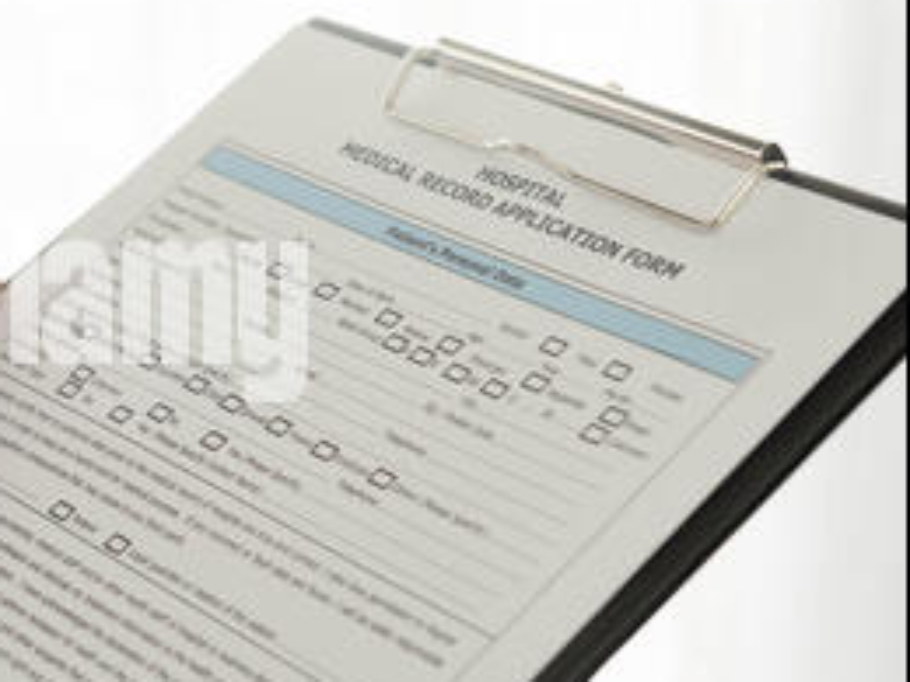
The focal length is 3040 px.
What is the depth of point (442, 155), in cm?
88.7
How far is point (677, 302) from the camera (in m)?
0.820
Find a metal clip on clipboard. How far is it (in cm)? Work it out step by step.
Position in the image: (600, 110)
Edge pixels: (397, 71), (761, 180)
Span in pixels = √((761 − 397)² + (180 − 71)²) = 380 px
Physical span ≈ 10.7 cm
Depth = focal length × physical span ÷ span in pixels = 3040 × 10.7 ÷ 380 = 85.6 cm
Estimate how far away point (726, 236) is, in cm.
82.7
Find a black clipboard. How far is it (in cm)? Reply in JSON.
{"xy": [670, 554], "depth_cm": 77.7}
